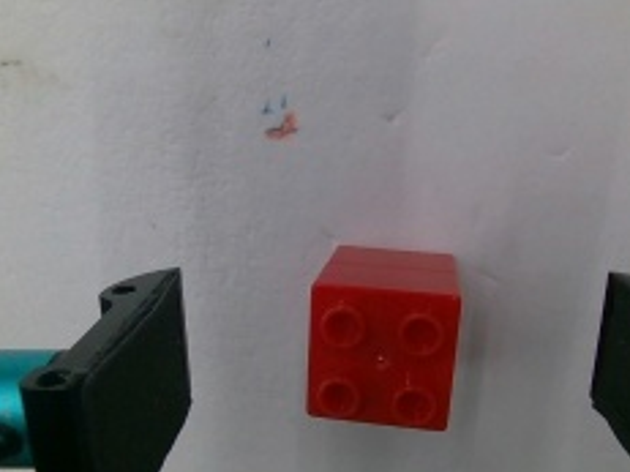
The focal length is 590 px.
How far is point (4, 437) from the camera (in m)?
0.07
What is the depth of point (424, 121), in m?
0.14
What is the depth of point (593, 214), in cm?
13.9
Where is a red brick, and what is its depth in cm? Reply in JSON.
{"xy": [383, 334], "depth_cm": 11.8}
